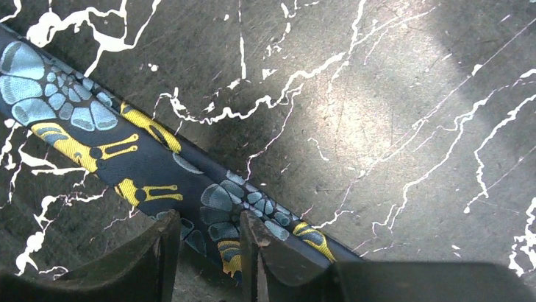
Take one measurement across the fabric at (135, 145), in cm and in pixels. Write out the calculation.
True span ~ 3.7 cm
Edge pixels: (109, 185), (153, 120)
Apparent span = sqrt((153 - 109)**2 + (185 - 120)**2) = 78 px
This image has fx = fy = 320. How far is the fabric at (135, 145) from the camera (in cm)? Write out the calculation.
Distance = focal length * true span / apparent span = 320 * 3.7 / 78 = 15.2 cm
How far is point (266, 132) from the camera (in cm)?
14.5
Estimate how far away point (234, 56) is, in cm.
14.0
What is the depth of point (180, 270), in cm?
16.7
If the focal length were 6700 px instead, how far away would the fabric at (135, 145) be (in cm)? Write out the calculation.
Distance = focal length * true span / apparent span = 6700 * 3.7 / 78 = 317.8 cm
